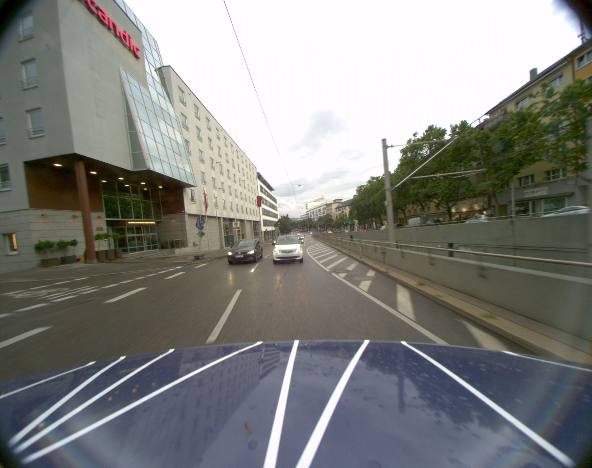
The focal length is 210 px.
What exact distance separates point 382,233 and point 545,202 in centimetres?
2037

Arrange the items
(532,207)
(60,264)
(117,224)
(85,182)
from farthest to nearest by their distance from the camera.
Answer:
(532,207) → (117,224) → (60,264) → (85,182)

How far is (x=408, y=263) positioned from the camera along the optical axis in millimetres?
6411

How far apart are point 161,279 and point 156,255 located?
11.0 meters

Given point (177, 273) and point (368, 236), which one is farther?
point (368, 236)

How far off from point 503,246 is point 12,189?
29674 millimetres

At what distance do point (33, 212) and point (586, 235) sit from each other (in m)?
28.1

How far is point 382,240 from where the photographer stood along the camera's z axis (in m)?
31.9

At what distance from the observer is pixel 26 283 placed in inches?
347

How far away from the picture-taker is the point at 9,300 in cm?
643

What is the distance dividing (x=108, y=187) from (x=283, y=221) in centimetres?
4872

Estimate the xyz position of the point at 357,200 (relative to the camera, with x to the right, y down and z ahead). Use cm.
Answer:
(2151, -1291, 7411)

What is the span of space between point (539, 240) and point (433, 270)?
32.5 feet

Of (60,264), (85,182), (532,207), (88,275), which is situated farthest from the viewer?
(532,207)

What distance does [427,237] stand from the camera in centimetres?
1970

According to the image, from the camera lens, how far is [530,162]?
2433 cm

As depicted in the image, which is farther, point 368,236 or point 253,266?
point 368,236

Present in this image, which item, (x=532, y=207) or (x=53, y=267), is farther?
(x=532, y=207)

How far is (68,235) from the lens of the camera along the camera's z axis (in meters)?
14.3

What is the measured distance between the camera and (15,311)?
5421 mm

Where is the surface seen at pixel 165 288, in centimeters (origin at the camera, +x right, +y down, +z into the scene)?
(-457, 182, 724)

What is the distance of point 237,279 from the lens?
8.32 metres

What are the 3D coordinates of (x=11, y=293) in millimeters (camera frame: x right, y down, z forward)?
(-10091, 2013, 7330)
